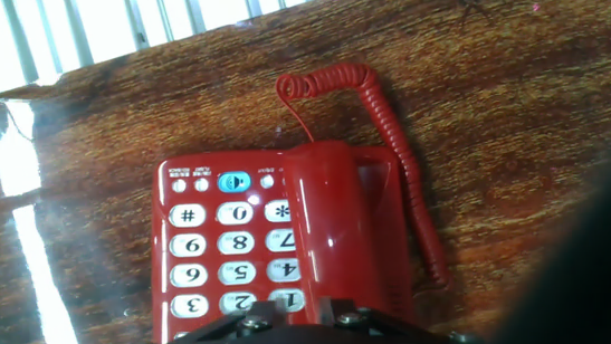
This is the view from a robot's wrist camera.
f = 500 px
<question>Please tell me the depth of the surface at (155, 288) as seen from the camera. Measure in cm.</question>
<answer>roughly 32.1 cm</answer>
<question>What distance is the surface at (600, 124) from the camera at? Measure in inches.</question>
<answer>roughly 13.5 in</answer>
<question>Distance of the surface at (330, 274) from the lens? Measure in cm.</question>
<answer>roughly 29.3 cm</answer>
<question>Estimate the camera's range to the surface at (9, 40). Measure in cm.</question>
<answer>roughly 34.4 cm</answer>
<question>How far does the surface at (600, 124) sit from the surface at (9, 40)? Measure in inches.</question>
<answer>roughly 15.9 in</answer>
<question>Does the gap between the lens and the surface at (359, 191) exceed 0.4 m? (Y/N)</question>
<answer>N</answer>
